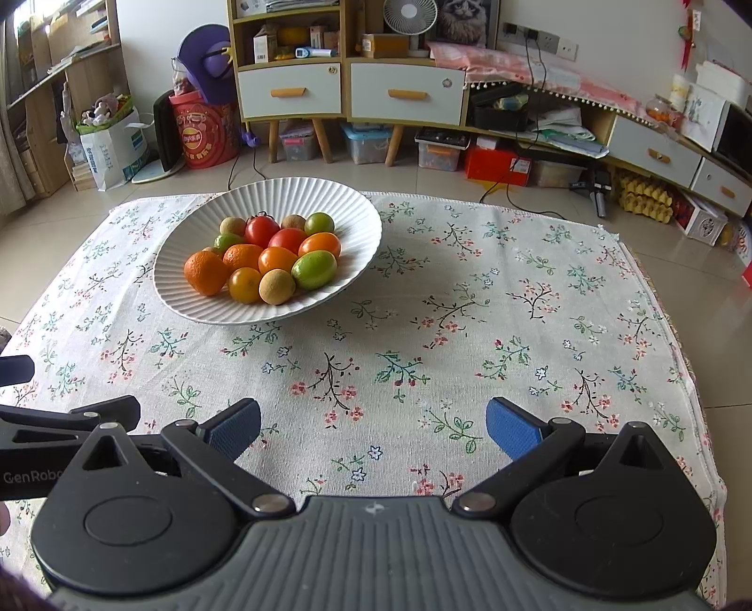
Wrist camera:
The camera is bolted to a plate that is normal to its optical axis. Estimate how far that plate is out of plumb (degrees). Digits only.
47
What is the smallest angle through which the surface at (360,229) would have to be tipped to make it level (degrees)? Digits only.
30
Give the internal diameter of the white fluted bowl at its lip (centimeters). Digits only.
20
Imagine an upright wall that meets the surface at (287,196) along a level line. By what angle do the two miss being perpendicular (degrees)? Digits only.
28
